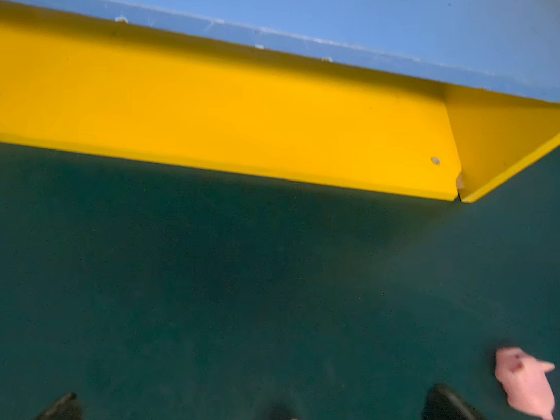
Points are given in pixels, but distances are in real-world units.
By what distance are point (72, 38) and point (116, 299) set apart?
0.236m

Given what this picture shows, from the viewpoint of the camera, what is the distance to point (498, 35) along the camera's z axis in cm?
24.3

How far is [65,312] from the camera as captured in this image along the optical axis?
0.754ft

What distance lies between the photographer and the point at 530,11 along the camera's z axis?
268 millimetres

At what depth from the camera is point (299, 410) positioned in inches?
9.76

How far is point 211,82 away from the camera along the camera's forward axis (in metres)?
0.330

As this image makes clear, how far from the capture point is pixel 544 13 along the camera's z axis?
271 mm

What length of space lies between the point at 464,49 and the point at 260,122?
6.61 inches

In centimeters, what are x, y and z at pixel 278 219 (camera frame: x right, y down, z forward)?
(-0.3, 0.9, 30.3)

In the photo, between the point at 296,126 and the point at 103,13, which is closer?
the point at 103,13

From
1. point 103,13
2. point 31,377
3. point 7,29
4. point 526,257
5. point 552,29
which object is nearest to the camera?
point 103,13

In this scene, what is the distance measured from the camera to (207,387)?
0.237 m

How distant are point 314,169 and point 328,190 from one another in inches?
0.97

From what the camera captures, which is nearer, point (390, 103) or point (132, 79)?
point (132, 79)

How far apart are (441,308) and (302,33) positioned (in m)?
0.244

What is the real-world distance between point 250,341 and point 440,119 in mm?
300

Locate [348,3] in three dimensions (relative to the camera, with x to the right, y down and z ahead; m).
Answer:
(0.042, -0.121, 0.219)

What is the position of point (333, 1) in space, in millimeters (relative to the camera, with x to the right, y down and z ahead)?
(32, -120, 216)

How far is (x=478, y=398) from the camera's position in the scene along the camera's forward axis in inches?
11.32

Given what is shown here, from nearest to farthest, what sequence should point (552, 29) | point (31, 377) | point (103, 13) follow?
point (103, 13) < point (31, 377) < point (552, 29)

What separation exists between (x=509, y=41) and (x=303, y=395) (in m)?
0.269

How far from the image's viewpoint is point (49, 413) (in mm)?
78

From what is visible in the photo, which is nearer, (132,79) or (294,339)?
(294,339)
